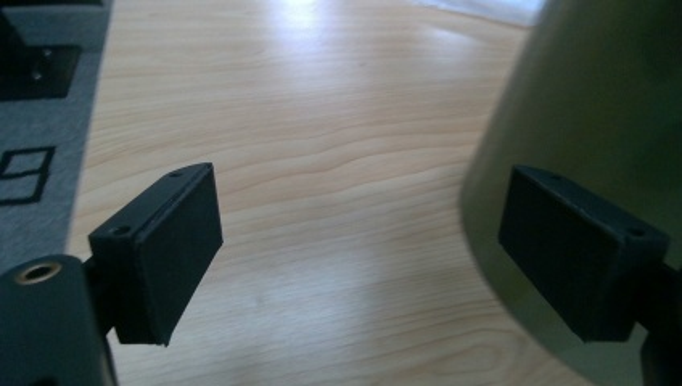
[request] How much distance separates the camera from the point at x=612, y=135? Reply in plain English.
[reply] The distance from the camera to the point at x=612, y=135 is 109 millimeters.
[request] In this picture, how far from the camera is the point at x=528, y=143? Reply in plain English.
[reply] The estimated depth of the point at x=528, y=143 from the camera is 124 millimeters.
[request] Range to the point at x=95, y=58? Reply in plain English.
[reply] As far as I can tell, the point at x=95, y=58 is 1184 millimeters from the camera.
[request] In three-dimensional space, how far apart are the point at x=222, y=124 and the point at x=612, y=135? Reply in plain English.
[reply] The point at x=222, y=124 and the point at x=612, y=135 are 189 millimeters apart.
[request] Could you figure out which of the point at x=42, y=277 and the point at x=195, y=353 is farther away? Reply in plain English.
[reply] Of the point at x=42, y=277 and the point at x=195, y=353, the one sitting further away is the point at x=195, y=353.
[request] Which one is less deep in the scene, the point at x=8, y=168 or the point at x=222, y=124? Reply in plain English.
[reply] Out of the point at x=8, y=168 and the point at x=222, y=124, closest to the camera is the point at x=222, y=124.
[request] Judging from the image, how far is the point at x=528, y=143 from the point at x=42, y=277? Reply in plain English.
[reply] Taking depth into account, the point at x=528, y=143 and the point at x=42, y=277 are 139 millimeters apart.
